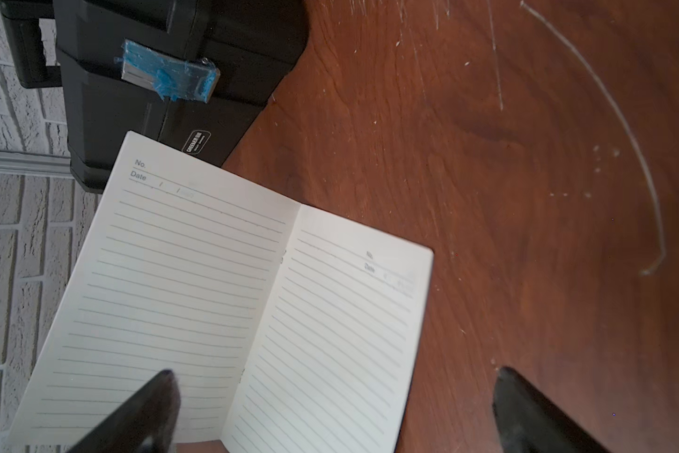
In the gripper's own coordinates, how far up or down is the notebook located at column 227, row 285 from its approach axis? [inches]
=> Down 3.4 in.
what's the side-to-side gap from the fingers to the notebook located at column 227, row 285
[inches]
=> Left 3.8 in.
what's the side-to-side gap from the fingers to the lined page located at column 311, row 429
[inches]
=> Left 0.8 in.
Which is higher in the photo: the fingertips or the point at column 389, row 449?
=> The fingertips.
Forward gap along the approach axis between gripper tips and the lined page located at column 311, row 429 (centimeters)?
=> 8.2 cm.
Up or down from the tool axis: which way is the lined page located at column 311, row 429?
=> Down.
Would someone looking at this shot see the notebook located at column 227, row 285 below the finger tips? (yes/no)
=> No.
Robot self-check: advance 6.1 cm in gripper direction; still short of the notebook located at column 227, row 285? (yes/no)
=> Yes.
